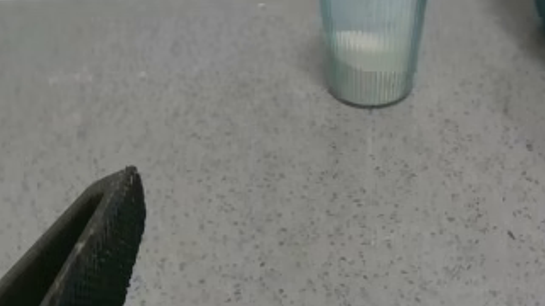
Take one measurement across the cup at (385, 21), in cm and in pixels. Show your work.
True span ≈ 7.2 cm
Endpoints: (321, 21), (421, 21)
Apparent span = 421 - 321 = 100 px
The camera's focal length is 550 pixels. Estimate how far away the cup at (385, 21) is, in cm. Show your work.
Depth = focal length × true span / apparent span = 550 × 7.2 / 100 = 39.6 cm
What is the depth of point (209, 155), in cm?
41.5
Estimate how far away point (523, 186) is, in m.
0.371
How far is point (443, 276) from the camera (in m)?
0.322
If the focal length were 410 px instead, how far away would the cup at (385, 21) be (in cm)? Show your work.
Depth = focal length × true span / apparent span = 410 × 7.2 / 100 = 29.5 cm
